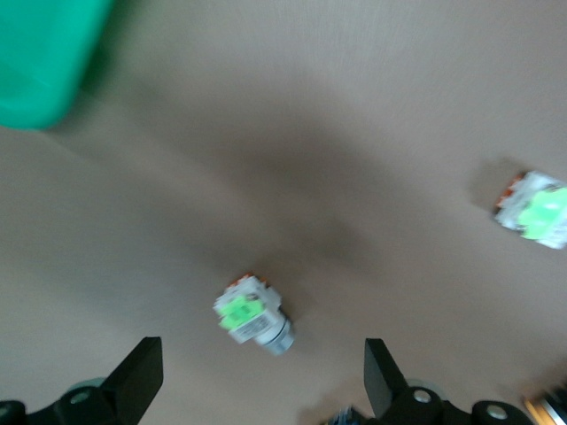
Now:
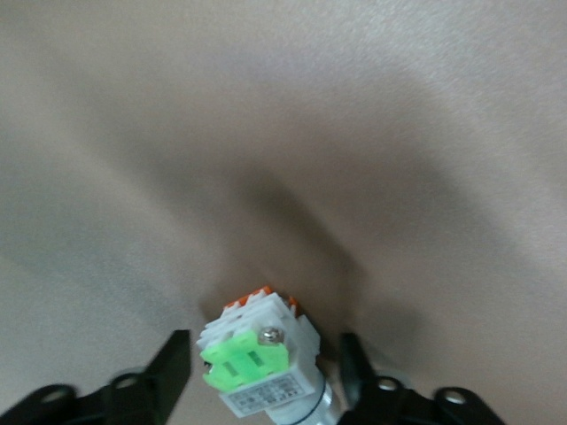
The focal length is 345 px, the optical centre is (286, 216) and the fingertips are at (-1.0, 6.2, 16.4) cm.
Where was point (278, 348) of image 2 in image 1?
[255, 302]
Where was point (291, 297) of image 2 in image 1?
[263, 277]
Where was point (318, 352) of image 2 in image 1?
[280, 304]
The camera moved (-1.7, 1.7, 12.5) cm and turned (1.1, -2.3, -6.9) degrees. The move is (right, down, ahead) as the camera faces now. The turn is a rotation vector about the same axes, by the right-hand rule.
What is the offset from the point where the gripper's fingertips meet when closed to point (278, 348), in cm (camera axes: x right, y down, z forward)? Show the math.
Same point in image 1: (255, 302)
Lens distortion: small
Corrected for the turn = (255, 302) rotated by (-1.1, 2.3, 6.9) degrees = (258, 305)
Shift in y = 305 - 348 = -43 px
Pixels from centre = 305 - 216 = 89 px
Depth = (focal length × move down - pixels from centre × move ahead) / shift = (345 × 1.7 - 89 × 12.5) / (-43) = (586.5 - 1112.5) / (-43) = -526 / (-43) = 12.2 cm
Right of the camera = (x - centre x) × depth / focal length = (278 - 286) × 12.2 / 345 = -0.3 cm
Down from the camera = (y - centre y) × depth / focal length = (348 - 216) × 12.2 / 345 = 4.7 cm
From the fingertips = (right, down, depth) - fingertips = (-0.3, 4.7, 12.2) - (-1.0, 6.2, 16.4) = (0.7, -1.5, -4.2) cm
Between the fingers? no
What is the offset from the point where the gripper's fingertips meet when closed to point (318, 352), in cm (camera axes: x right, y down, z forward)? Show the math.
Same point in image 1: (280, 304)
Lens distortion: small
Corrected for the turn = (280, 304) rotated by (-1.1, 2.3, 6.9) degrees = (283, 310)
Shift in y = 310 - 352 = -42 px
Pixels from centre = 310 - 216 = 94 px
Depth = (focal length × move down - pixels from centre × move ahead) / shift = (345 × 1.7 - 94 × 12.5) / (-42) = (586.5 - 1175) / (-42) = -588.5 / (-42) = 14.0 cm
Right of the camera = (x - centre x) × depth / focal length = (318 - 286) × 14.0 / 345 = 1.3 cm
Down from the camera = (y - centre y) × depth / focal length = (352 - 216) × 14.0 / 345 = 5.5 cm
From the fingertips = (right, down, depth) - fingertips = (1.3, 5.5, 14.0) - (-1.0, 6.2, 16.4) = (2.3, -0.7, -2.4) cm
Between the fingers? maybe
